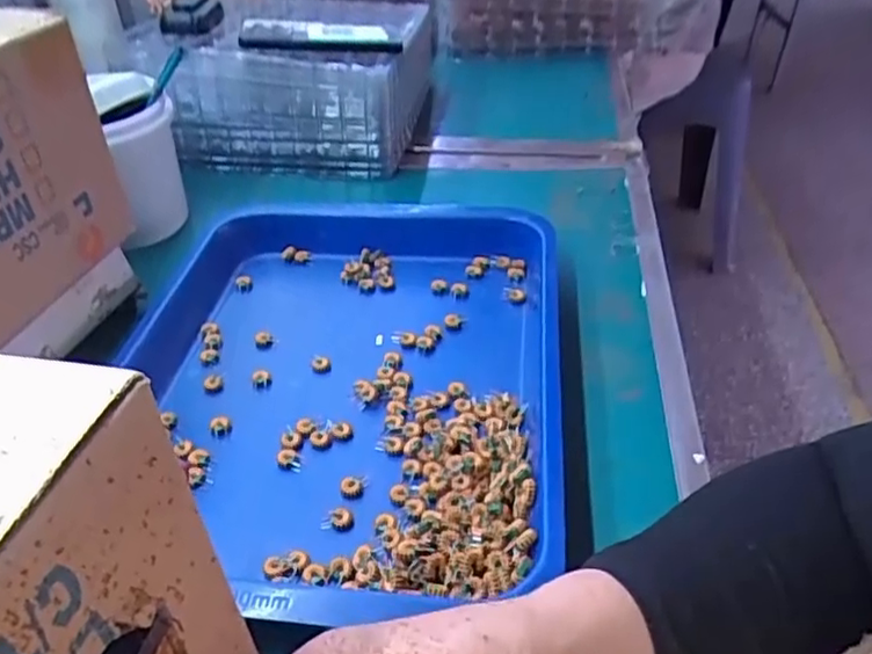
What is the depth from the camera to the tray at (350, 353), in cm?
49.7
